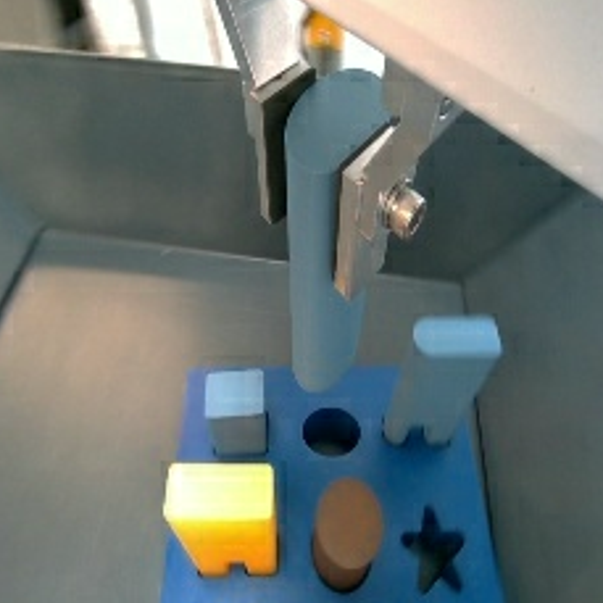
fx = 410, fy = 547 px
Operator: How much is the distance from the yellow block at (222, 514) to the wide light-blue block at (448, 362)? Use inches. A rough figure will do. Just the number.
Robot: 6
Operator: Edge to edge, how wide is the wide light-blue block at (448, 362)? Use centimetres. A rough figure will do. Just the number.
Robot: 5
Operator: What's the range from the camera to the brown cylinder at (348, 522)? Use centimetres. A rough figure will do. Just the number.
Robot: 25
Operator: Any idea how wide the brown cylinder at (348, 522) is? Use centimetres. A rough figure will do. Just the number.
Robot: 4
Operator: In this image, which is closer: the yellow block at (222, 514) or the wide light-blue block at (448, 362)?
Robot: yellow block
